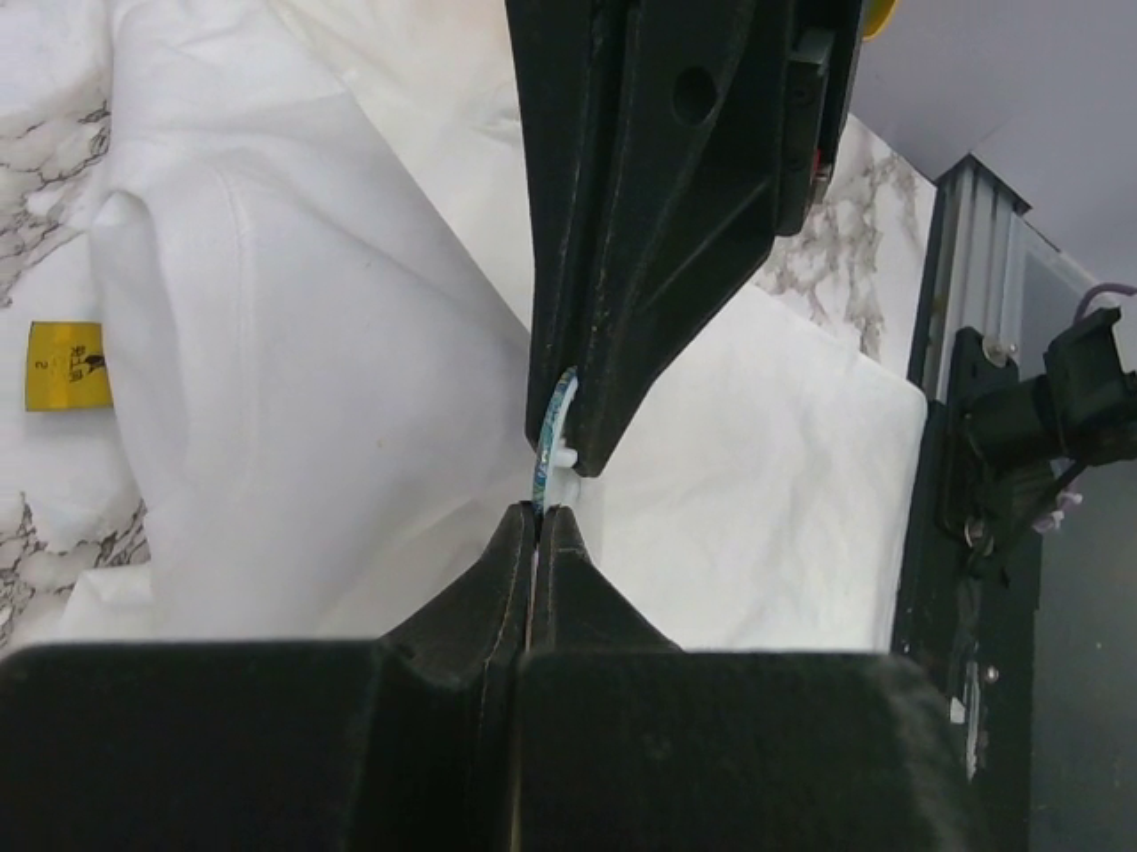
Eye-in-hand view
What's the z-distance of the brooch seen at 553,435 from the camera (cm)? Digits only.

15.0

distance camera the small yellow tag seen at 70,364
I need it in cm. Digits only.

27.5

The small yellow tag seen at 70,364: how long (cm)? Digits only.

3.6

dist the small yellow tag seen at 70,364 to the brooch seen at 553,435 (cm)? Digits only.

23.4

